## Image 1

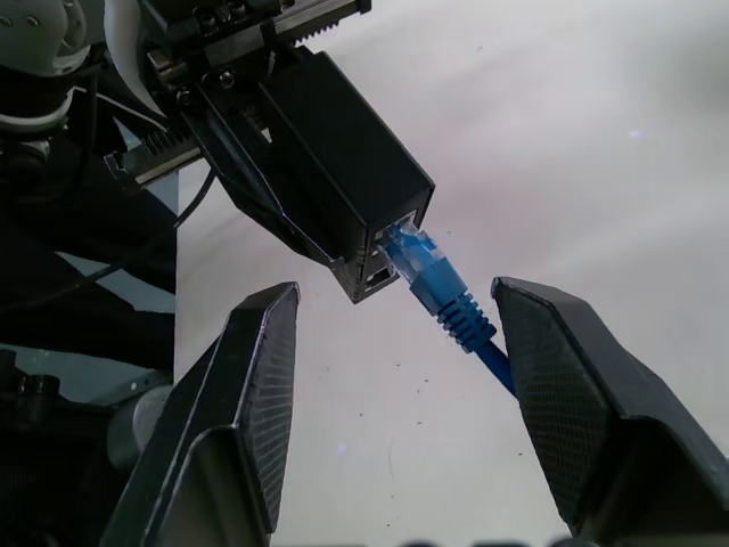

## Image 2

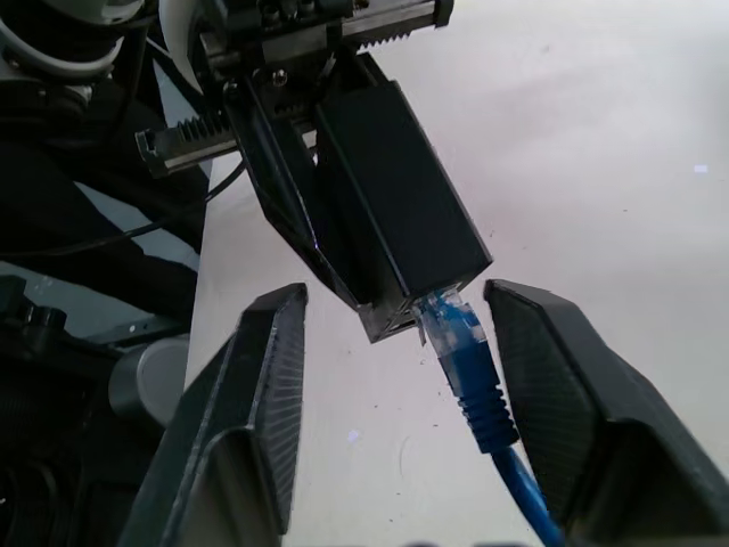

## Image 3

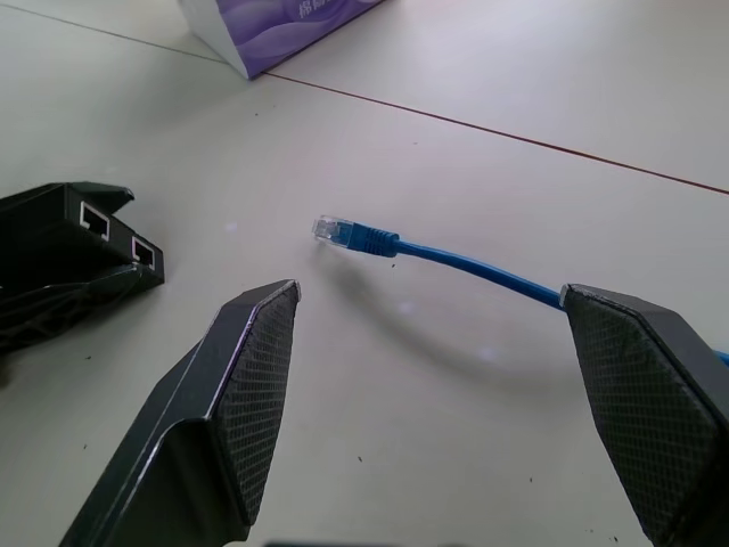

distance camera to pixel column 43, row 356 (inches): 7
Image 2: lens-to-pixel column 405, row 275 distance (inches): 4
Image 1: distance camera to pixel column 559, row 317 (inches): 3
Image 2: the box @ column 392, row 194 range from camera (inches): 4
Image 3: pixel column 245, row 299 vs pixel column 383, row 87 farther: pixel column 383, row 87
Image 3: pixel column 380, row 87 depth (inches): 10
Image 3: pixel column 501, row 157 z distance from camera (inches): 8
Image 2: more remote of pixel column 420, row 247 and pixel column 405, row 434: pixel column 405, row 434
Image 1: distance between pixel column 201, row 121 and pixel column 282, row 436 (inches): 4
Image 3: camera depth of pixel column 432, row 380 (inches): 6
